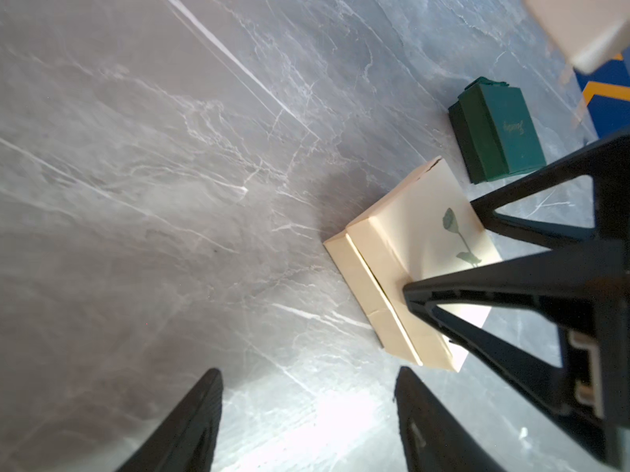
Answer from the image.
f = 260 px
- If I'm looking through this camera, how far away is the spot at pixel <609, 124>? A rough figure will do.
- Roughly 53 cm
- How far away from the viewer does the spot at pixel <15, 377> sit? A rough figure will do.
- Roughly 10 cm
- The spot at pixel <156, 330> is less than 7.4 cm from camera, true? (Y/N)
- N
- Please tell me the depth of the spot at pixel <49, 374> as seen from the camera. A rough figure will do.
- Roughly 11 cm
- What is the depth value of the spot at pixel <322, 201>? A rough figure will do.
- Roughly 18 cm
